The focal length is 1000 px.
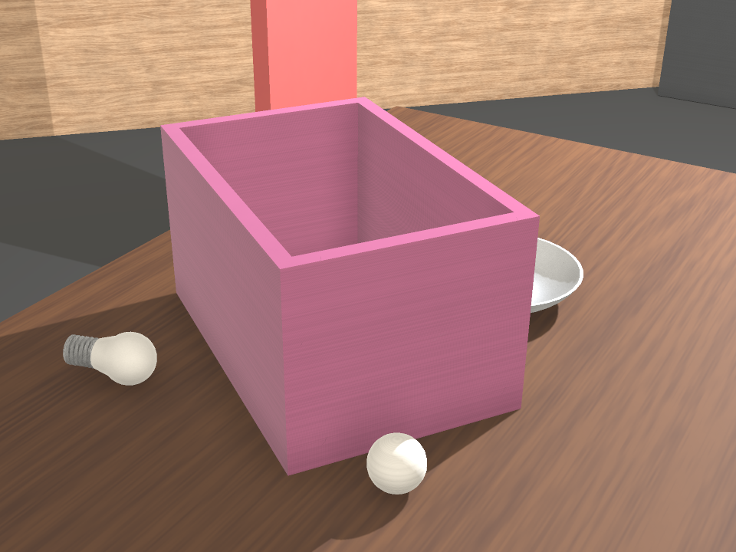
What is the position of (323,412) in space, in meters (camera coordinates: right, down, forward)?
(-0.032, 0.098, 0.713)

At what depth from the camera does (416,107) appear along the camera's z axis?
3.67 m

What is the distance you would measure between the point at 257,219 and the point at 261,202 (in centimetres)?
23.8

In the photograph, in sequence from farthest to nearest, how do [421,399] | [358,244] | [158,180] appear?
[158,180] → [421,399] → [358,244]

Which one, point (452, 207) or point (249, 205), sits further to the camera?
point (249, 205)

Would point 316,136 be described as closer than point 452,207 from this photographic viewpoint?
No

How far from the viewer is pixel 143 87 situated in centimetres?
338.5

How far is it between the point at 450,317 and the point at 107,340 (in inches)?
11.35

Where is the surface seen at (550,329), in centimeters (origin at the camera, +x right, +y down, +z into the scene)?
(16.6, 4.9, 90.9)

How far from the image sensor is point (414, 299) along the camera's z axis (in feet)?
2.31

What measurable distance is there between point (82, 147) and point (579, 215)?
2.48 m

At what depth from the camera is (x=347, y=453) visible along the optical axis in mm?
741

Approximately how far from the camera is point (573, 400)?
2.660 feet

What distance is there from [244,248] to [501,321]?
0.653 ft

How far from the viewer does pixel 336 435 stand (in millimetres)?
728

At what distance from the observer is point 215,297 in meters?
0.82

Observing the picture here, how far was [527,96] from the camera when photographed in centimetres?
378.4
